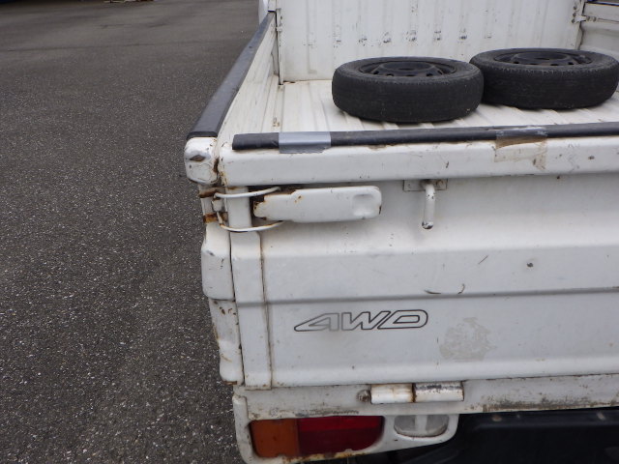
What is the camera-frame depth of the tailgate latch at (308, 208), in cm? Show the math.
Edge pixels: (217, 213), (382, 198)
Actual span parallel to the image plane: about 16.6 cm
Span in pixels = sqrt((382 - 217)^2 + (213 - 198)^2) = 166 px
Focal length: about 500 px
Depth = focal length * actual span / span in pixels = 500 * 16.6 / 166 = 50.0 cm
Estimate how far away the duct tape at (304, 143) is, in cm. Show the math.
Edge pixels: (278, 142), (330, 142)
Actual span parallel to the image plane: about 5.1 cm
Span in pixels = 330 - 278 = 52 px
Depth = focal length * actual span / span in pixels = 500 * 5.1 / 52 = 49.0 cm
